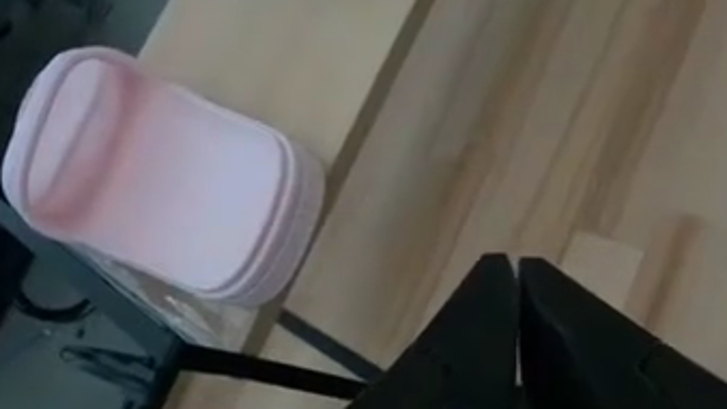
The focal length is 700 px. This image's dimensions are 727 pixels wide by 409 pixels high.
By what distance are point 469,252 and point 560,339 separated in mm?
352

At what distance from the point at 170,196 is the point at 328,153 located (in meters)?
0.079

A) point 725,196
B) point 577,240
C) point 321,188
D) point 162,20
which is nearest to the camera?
point 321,188

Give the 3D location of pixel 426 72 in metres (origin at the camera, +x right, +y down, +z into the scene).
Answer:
(0.047, -0.096, 0.499)

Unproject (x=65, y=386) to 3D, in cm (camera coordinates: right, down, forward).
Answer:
(-79.5, 48.8, 201.0)

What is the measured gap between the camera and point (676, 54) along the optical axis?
38.7 cm

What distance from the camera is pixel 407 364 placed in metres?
0.071

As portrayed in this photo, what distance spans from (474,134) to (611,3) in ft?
0.401

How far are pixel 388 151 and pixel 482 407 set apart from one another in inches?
17.16

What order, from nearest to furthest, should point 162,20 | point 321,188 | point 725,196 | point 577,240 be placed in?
point 321,188, point 725,196, point 577,240, point 162,20

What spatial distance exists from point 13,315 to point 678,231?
90.34 inches

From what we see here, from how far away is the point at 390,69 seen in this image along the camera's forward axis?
0.322 meters

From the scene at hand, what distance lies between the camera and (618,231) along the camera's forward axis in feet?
1.222

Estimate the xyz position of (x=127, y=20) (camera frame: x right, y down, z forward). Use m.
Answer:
(-0.800, -0.635, 2.476)

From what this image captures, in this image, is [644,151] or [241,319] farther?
[644,151]

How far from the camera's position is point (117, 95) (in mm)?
379

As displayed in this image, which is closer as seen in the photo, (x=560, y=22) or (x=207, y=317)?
(x=207, y=317)

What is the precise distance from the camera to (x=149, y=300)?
1.140 ft

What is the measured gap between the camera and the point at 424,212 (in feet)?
1.496

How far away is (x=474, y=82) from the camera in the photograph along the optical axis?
0.469m

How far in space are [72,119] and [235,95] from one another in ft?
0.280

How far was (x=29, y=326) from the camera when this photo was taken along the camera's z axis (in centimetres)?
220.8
